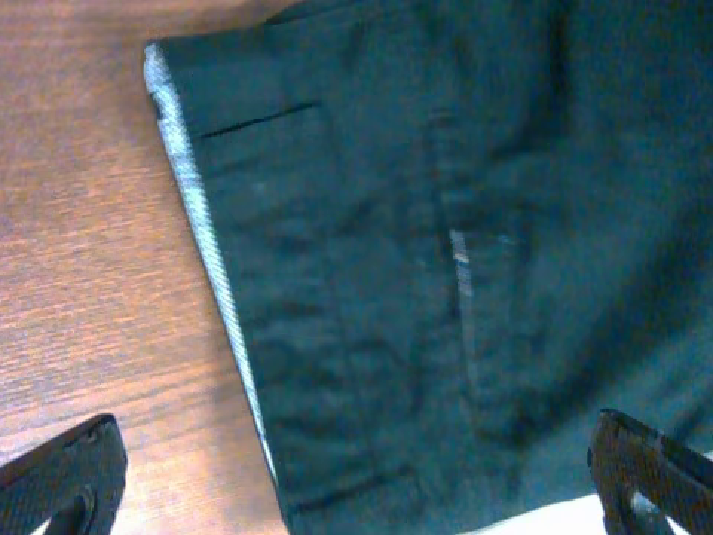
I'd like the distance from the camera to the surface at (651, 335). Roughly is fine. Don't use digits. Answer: Twenty-five centimetres.
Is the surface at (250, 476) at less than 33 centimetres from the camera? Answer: Yes.
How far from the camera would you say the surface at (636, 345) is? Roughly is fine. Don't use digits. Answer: Twenty-five centimetres.
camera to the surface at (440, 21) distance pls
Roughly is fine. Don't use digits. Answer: Twenty-three centimetres.
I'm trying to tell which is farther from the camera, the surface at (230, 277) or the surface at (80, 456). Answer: The surface at (230, 277).
